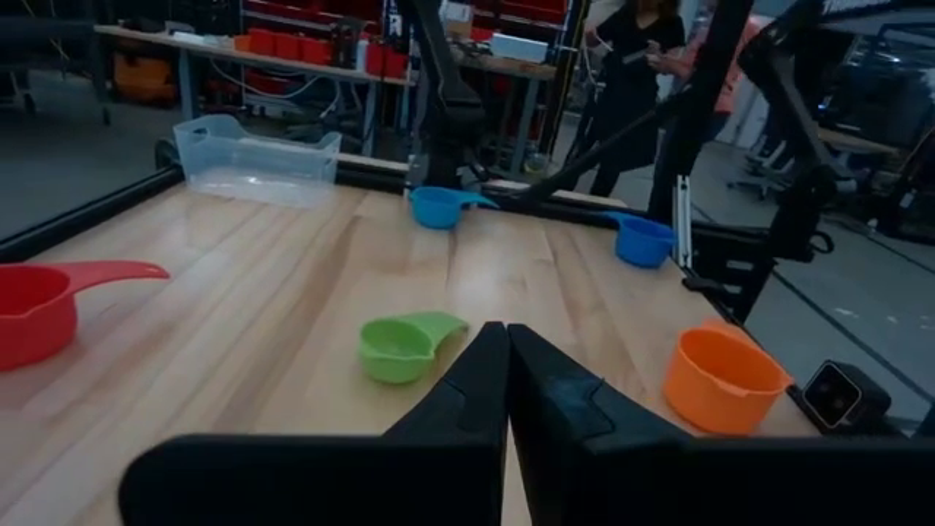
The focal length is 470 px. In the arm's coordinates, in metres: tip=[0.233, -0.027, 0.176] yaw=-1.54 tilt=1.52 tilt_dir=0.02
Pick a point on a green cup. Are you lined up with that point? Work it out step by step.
Green cup: at (401, 338)
Where the gripper would land if lowered vertically: below the image
Gap right in the image ~ -0.041 m
Gap up in the image ~ 0.239 m
Image right, in the arm's axes = (cos(yaw), sin(yaw)) = (cos(-1.54), sin(-1.54)) = (0.031, -1.000)
Image up, in the arm's axes = (-sin(yaw), cos(yaw)) = (1.000, 0.031)
Move = gap right * image right + gap up * image up = -0.041 * (0.031, -1.000) + 0.239 * (1.000, 0.031) = (0.238, 0.048) m
New position = tip + move = (0.233, -0.027) + (0.238, 0.048) = (0.471, 0.021) m
Length of the move = sqrt(0.238**2 + 0.048**2) = 0.243 m
Lined up (within 0.02 m)? 0.243 >= 0.02, so no
